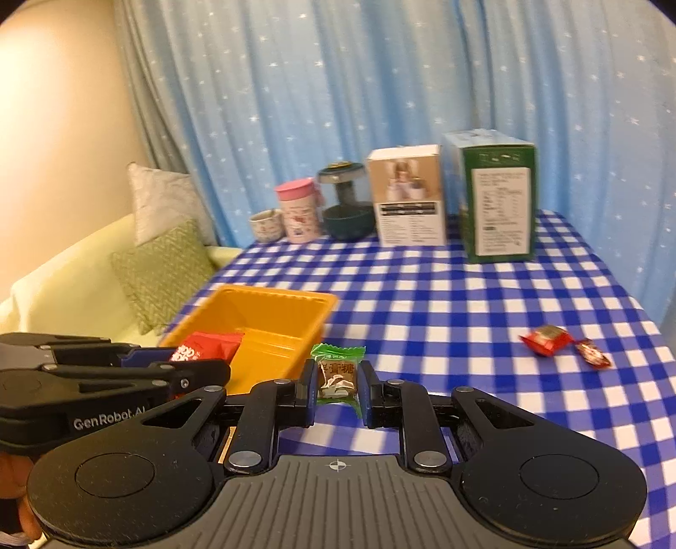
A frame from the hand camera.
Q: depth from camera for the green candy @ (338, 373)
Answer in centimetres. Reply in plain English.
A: Estimated at 13.3 cm.
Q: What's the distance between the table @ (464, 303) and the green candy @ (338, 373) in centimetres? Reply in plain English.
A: Roughly 35.1 cm in a straight line.
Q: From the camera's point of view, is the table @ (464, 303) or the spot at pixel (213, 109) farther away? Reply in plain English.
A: That would be the spot at pixel (213, 109).
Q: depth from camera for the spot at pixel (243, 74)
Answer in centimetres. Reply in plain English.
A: The camera is 87.3 cm from the spot at pixel (243, 74).
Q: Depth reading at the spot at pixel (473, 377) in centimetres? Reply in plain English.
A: I'd estimate 32.6 cm.
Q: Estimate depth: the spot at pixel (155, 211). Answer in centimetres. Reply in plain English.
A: I'd say 117.8 cm.
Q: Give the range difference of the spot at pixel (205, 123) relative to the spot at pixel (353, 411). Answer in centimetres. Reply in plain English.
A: Estimated 78.0 cm.
